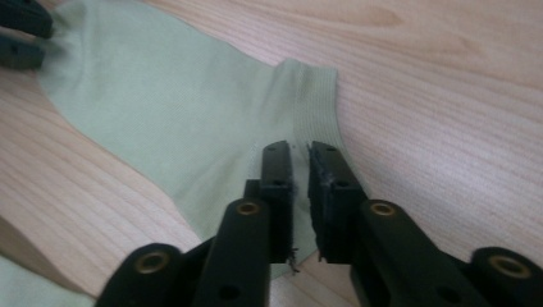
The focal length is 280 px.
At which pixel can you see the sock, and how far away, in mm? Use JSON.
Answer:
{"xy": [167, 115], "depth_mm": 140}

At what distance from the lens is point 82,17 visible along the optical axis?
0.538 ft

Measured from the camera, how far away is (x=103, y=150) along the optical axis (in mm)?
142

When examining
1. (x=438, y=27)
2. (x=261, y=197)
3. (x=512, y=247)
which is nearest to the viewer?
(x=261, y=197)

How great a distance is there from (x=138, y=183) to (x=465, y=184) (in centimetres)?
14.7

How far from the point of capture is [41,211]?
5.47 inches

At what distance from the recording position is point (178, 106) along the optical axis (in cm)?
14.1

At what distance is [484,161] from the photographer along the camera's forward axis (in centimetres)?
11.7

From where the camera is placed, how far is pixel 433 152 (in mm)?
120

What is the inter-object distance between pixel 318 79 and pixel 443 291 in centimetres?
10.5

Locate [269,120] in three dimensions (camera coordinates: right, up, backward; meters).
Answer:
(-0.001, 0.015, -0.133)

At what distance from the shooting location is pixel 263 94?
137mm

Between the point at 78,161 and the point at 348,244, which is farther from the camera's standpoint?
the point at 78,161

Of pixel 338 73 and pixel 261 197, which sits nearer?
pixel 261 197

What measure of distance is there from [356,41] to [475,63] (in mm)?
54

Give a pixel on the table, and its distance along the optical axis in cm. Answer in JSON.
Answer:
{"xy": [448, 82], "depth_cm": 12.6}

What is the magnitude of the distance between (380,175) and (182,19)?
13.2cm

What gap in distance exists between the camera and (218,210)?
12.3cm

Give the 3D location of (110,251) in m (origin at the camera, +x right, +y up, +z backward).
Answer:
(-0.075, -0.046, -0.129)
